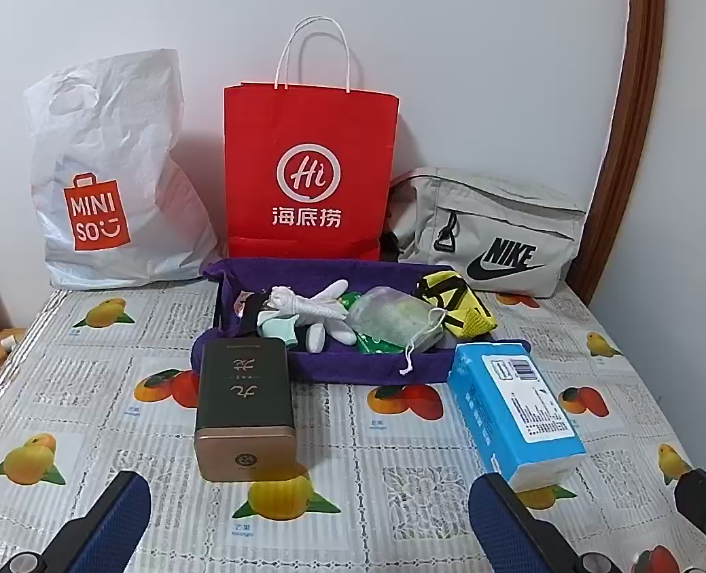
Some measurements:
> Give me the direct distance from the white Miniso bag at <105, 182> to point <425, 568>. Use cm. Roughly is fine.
roughly 52 cm
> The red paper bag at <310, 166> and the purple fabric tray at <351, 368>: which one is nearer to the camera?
the purple fabric tray
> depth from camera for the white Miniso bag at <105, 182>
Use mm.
roughly 424 mm
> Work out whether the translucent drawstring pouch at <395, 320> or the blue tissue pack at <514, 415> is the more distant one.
the translucent drawstring pouch
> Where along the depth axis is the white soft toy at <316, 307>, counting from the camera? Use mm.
roughly 452 mm
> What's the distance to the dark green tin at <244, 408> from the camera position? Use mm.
roughly 308 mm
